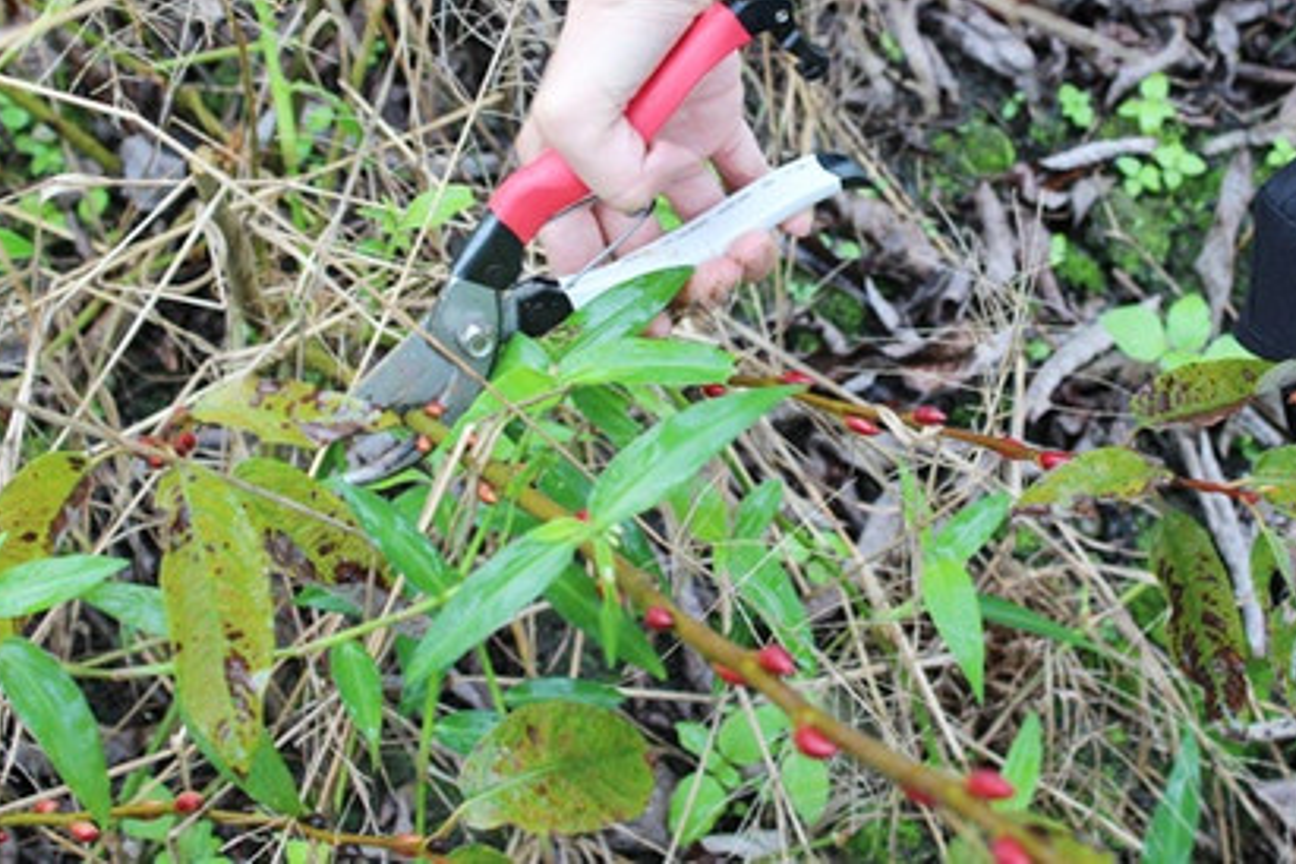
Q1. Grasp planning: width of the pruning shears near column 556, row 190 in cm?
A1. 4.8cm

Q2. How long is the pruning shears near column 556, row 190 in reality in cm?
A2. 20.8cm

Q3. Grasp planning: width of the serrated leaf near column 219, row 613 in cm?
A3. 2.8cm

Q4. What depth would a depth sensor at the camera report for the red handle near column 644, row 118 in cm?
A4. 91.3cm

Q5. Give the true size of the red handle near column 644, row 118 along its longest axis. (Unit: cm)
A5. 10.3cm

